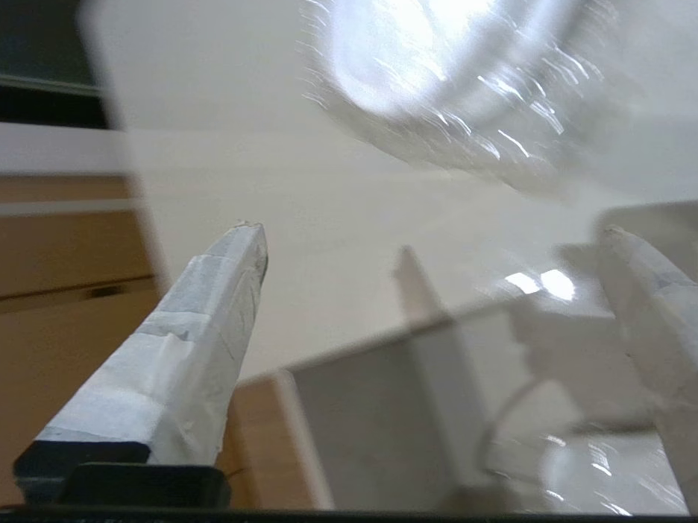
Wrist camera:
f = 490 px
Measured from the camera, the spot at pixel x=176, y=192 is 36cm away.
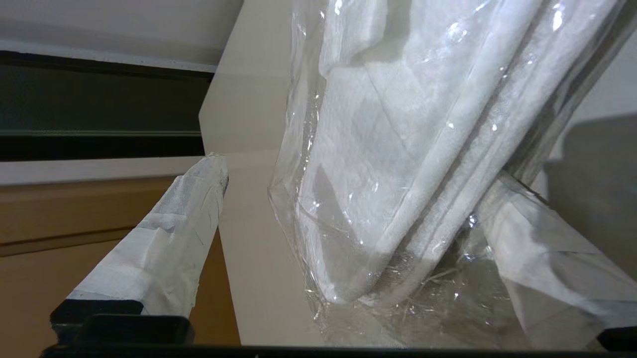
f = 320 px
Measured from the camera, the spot at pixel x=231, y=137 is 36cm away.
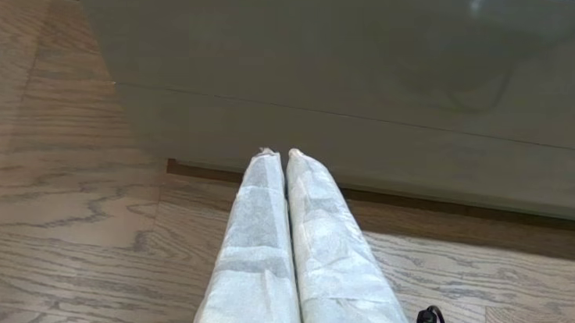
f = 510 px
Measured from the camera, the spot at pixel x=504, y=267 is 95cm away.
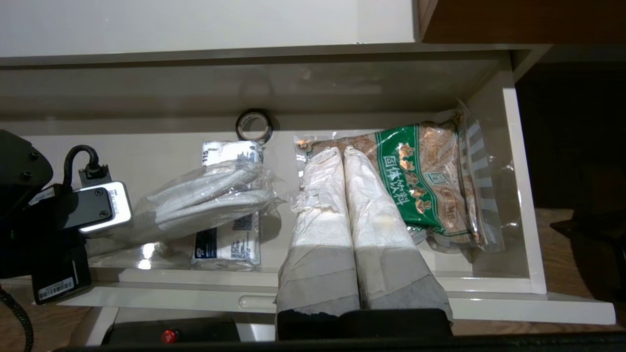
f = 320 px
Measured from the camera, the spot at pixel x=583, y=111 is 93cm away.
